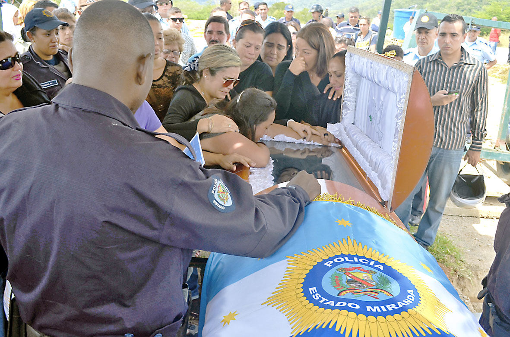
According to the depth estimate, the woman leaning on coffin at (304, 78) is twelve feet from the camera.
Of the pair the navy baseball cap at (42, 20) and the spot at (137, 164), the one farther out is the navy baseball cap at (42, 20).
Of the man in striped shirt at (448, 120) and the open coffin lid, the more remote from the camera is the man in striped shirt.
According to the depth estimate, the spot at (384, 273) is six feet from the camera.
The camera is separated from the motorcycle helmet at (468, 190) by fourteen feet.
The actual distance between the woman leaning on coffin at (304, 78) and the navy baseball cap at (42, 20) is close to six feet.
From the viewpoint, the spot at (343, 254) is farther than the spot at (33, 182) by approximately one foot.
